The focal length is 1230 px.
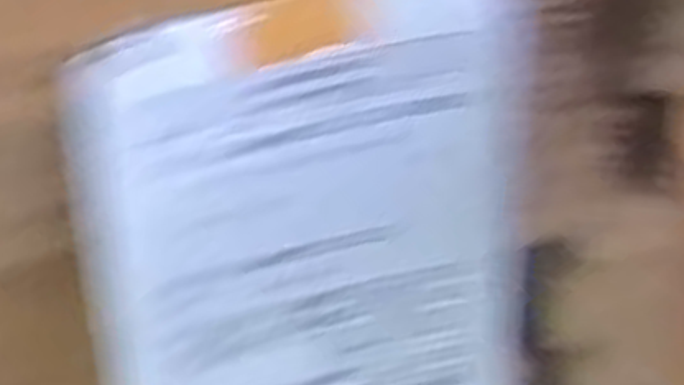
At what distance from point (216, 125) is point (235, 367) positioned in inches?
3.77

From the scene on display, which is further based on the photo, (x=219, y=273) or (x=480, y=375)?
(x=480, y=375)

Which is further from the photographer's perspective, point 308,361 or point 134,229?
point 308,361

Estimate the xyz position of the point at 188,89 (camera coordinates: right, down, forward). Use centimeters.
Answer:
(-4.8, -3.2, 38.1)

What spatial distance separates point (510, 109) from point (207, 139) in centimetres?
11.6

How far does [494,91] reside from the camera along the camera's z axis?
437 mm

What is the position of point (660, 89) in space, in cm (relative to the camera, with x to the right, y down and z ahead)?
(13.0, -4.2, 52.8)

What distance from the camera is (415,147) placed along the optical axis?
16.96 inches

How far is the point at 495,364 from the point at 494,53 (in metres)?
0.126

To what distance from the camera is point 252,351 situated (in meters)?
0.439

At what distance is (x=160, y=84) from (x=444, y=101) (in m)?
0.105

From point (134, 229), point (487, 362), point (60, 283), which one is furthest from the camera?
point (487, 362)

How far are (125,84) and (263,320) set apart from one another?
0.108 metres

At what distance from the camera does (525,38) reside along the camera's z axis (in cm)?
43.7

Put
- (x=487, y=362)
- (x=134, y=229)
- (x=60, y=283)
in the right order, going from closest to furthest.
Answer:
(x=134, y=229)
(x=60, y=283)
(x=487, y=362)

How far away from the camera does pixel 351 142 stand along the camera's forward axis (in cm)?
41.9

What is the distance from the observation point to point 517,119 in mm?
453

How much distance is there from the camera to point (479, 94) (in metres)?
0.434

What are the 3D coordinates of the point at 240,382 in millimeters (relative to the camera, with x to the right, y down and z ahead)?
(-36, 68, 440)

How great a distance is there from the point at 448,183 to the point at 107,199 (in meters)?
0.127

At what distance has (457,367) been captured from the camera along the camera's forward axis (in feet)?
1.560

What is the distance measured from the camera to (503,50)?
433mm

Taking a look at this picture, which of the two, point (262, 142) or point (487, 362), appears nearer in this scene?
point (262, 142)
